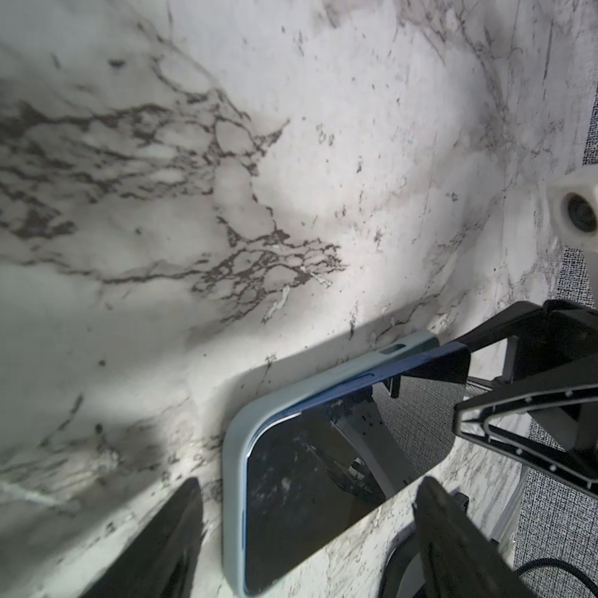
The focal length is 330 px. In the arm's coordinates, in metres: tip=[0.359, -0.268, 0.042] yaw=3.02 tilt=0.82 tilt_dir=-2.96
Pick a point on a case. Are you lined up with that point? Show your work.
Case: pixel (234, 492)
Going straight down, the gripper lands at: (252, 460)
Gap right in the picture: about -0.005 m
Gap up in the picture: about -0.011 m
Picture right, in the arm's axes = (cos(yaw), sin(yaw)) = (cos(3.02), sin(3.02)) = (-0.993, 0.121)
Picture up, in the arm's axes = (-sin(yaw), cos(yaw)) = (-0.121, -0.993)
Move = gap right * picture right + gap up * picture up = -0.005 * (-0.993, 0.121) + (-0.011) * (-0.121, -0.993) = (0.006, 0.010) m
Target = tip + move = (0.359, -0.268) + (0.006, 0.010) = (0.365, -0.258) m
Length of the move = sqrt(0.006^2 + 0.010^2) = 0.012 m
Lined up (within 0.02 m)? 0.012 < 0.02, so yes
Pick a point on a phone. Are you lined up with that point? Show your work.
Phone: pixel (312, 481)
Going straight down, the gripper lands at: (252, 460)
Gap right in the picture: about 0.026 m
Gap up in the picture: about -0.021 m
Picture right, in the arm's axes = (cos(yaw), sin(yaw)) = (cos(3.02), sin(3.02)) = (-0.993, 0.121)
Picture up, in the arm's axes = (-sin(yaw), cos(yaw)) = (-0.121, -0.993)
Move = gap right * picture right + gap up * picture up = 0.026 * (-0.993, 0.121) + (-0.021) * (-0.121, -0.993) = (-0.023, 0.024) m
Target = tip + move = (0.359, -0.268) + (-0.023, 0.024) = (0.336, -0.244) m
Length of the move = sqrt((-0.023)^2 + 0.024^2) = 0.033 m
Lined up (within 0.02 m)? 0.033 >= 0.02, so no
